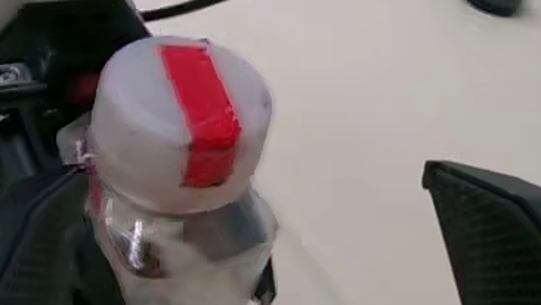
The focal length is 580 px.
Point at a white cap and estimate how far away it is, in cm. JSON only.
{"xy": [182, 113], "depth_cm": 12.7}
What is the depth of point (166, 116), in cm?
12.6
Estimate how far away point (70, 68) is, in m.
0.18
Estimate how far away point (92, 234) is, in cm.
14.6
